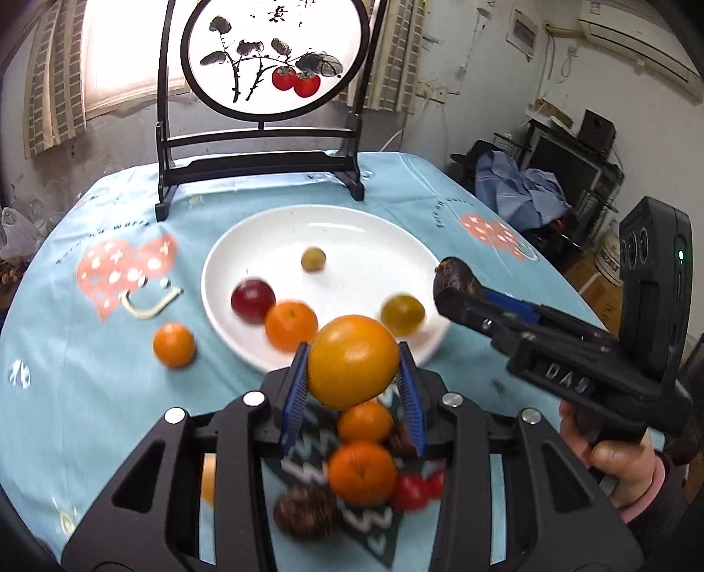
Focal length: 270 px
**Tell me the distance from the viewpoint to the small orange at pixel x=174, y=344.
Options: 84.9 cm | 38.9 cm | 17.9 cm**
17.9 cm

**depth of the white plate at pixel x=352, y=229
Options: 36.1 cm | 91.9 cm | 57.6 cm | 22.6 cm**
36.1 cm

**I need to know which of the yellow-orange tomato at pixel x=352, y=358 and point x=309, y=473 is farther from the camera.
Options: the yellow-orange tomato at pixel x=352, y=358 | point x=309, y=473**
point x=309, y=473

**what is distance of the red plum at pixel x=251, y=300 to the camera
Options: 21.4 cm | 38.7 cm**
21.4 cm

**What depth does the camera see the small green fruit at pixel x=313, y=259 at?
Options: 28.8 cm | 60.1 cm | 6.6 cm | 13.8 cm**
28.8 cm

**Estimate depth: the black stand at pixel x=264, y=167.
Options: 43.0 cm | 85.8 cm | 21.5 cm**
43.0 cm

